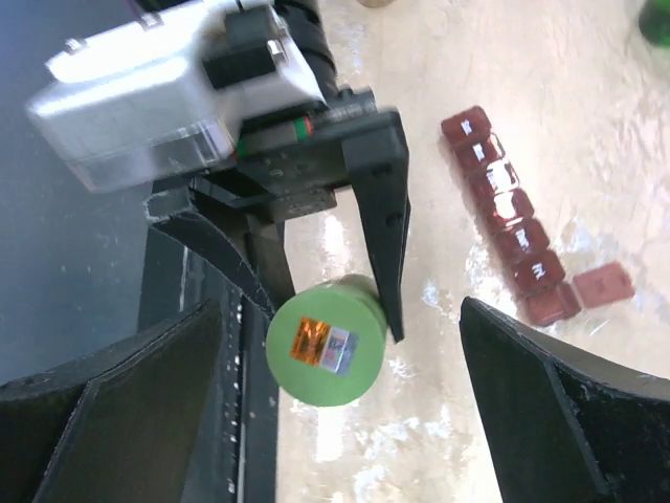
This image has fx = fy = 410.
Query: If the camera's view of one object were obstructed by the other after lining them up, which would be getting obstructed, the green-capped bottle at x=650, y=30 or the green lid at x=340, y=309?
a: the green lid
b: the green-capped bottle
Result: b
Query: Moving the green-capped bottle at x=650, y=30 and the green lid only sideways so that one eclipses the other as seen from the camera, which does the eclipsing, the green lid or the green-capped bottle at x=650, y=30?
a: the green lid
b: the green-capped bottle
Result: a
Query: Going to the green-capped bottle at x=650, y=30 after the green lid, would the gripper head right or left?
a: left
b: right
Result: b
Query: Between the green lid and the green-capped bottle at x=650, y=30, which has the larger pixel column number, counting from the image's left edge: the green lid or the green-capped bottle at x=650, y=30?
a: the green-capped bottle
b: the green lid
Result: a
